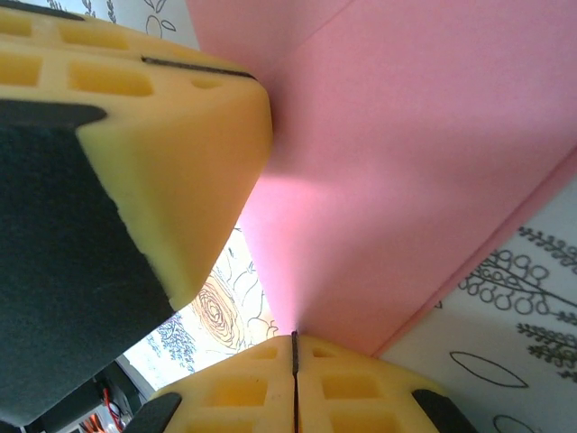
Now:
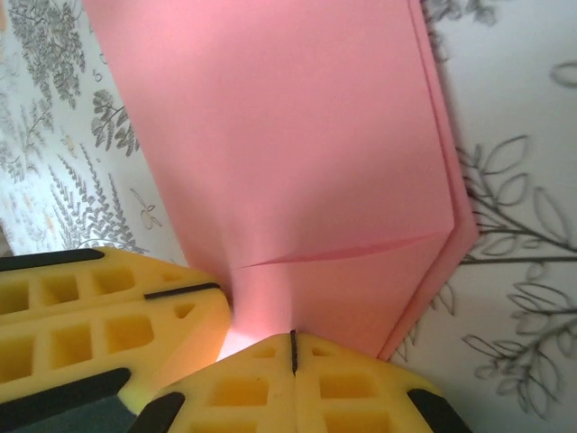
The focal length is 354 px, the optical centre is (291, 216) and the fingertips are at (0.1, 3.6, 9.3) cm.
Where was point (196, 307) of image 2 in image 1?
[225, 87]
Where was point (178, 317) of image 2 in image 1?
[196, 87]
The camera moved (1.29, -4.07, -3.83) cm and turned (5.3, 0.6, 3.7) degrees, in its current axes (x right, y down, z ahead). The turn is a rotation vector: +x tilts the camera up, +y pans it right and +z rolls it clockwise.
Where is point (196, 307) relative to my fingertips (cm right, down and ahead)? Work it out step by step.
Match in image 1: (225, 87)
Lens distortion: small
Corrected for the turn = (225, 87) rotated by (-5.3, -0.6, -3.7) degrees = (216, 127)
Parallax in y = 127 - 307 = -180 px
Pixels from centre = 127 - 216 = -89 px
Depth = (focal length · move down - pixels from centre · move ahead) / parallax = (354 · (-4.07) - (-89) · (-3.83)) / (-180) = (-1440.78 - 340.87) / (-180) = -1781.65 / (-180) = 9.9 cm
Right of the camera = (x - centre x) · depth / focal length = (196 - 291) · 9.9 / 354 = -2.7 cm
Down from the camera = (y - centre y) · depth / focal length = (307 - 216) · 9.9 / 354 = 2.5 cm
From the fingertips = (right, down, depth) - fingertips = (-2.7, 2.5, 9.9) - (0.1, 3.6, 9.3) = (-2.8, -1.1, 0.6) cm
If I closed now, would that point be between the fingertips? maybe
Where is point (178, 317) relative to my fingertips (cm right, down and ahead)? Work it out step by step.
Match in image 1: (196, 87)
Lens distortion: small
Corrected for the turn = (196, 87) rotated by (-5.3, -0.6, -3.7) degrees = (188, 129)
Parallax in y = 129 - 317 = -188 px
Pixels from centre = 129 - 216 = -87 px
Depth = (focal length · move down - pixels from centre · move ahead) / parallax = (354 · (-4.07) - (-87) · (-3.83)) / (-188) = (-1440.78 - 333.21) / (-188) = -1773.99 / (-188) = 9.4 cm
Right of the camera = (x - centre x) · depth / focal length = (178 - 291) · 9.4 / 354 = -3.0 cm
Down from the camera = (y - centre y) · depth / focal length = (317 - 216) · 9.4 / 354 = 2.7 cm
From the fingertips = (right, down, depth) - fingertips = (-3.0, 2.7, 9.4) - (0.1, 3.6, 9.3) = (-3.1, -0.9, 0.1) cm
If I closed now, would that point be between the fingertips? maybe
